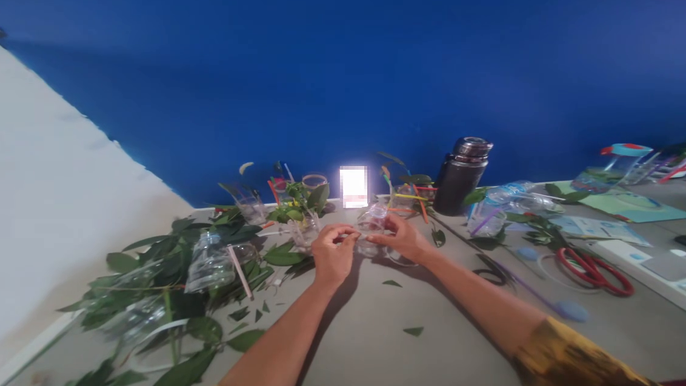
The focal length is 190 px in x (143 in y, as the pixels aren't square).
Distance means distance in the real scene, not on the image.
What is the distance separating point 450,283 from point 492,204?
390mm

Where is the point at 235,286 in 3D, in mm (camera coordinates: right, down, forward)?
(-200, 234, 392)

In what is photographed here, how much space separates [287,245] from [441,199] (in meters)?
0.423

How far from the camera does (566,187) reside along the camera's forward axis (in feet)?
1.825

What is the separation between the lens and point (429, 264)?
0.323 meters

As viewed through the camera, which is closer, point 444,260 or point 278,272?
point 444,260

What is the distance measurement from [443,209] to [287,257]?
1.405 feet

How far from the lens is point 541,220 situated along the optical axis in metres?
0.455

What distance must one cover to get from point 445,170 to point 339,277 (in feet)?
1.205

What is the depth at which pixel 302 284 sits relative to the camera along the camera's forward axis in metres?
0.390

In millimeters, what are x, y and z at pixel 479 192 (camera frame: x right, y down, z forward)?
(306, -2, 411)

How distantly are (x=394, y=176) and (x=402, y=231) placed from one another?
0.645 feet

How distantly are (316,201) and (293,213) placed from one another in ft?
0.215

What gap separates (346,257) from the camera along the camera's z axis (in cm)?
32.7

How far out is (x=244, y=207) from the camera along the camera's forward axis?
0.569 metres

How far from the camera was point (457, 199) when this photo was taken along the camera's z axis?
1.587 feet

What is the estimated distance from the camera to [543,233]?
0.424m

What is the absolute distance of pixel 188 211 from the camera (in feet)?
2.004

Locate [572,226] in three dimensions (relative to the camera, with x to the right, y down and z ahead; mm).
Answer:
(569, 112, 446)
